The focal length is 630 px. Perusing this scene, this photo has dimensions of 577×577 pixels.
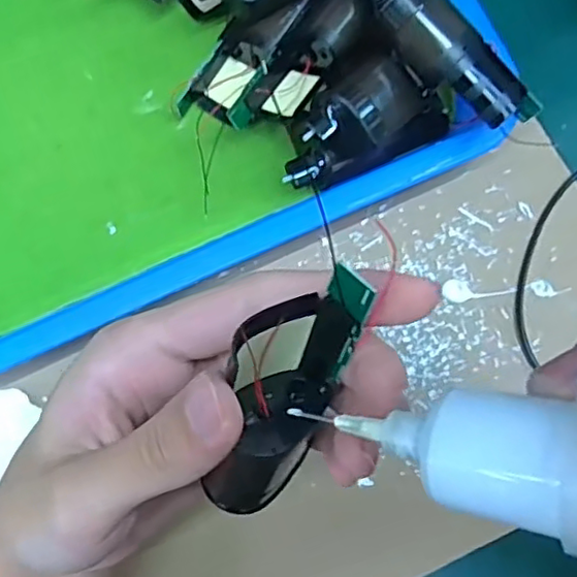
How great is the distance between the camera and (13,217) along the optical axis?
0.321 meters

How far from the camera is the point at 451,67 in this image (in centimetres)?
30.9

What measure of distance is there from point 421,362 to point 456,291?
0.133 feet

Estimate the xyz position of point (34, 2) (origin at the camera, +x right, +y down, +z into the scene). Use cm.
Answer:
(-14.0, -15.5, 34.4)

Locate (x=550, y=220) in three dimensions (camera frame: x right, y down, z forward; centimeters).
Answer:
(13.2, -3.3, 35.9)

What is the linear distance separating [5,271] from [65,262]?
1.23 inches

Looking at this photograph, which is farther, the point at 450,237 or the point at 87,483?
the point at 450,237

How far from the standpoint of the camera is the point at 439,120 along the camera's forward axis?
0.351 metres

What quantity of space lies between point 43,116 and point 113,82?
1.64 inches

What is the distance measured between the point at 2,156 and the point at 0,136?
0.036ft

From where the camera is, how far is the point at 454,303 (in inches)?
13.35

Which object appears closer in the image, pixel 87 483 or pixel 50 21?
pixel 87 483

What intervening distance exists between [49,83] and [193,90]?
79 mm

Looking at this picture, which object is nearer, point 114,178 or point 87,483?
point 87,483

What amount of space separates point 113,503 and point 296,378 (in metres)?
0.060

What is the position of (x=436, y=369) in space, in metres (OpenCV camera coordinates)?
(0.071, 0.041, 0.330)

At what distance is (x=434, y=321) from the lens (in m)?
0.337

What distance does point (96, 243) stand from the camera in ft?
1.055

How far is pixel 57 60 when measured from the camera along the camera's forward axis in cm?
34.1

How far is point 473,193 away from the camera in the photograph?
35.7 centimetres

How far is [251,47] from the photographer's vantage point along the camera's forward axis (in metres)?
0.347
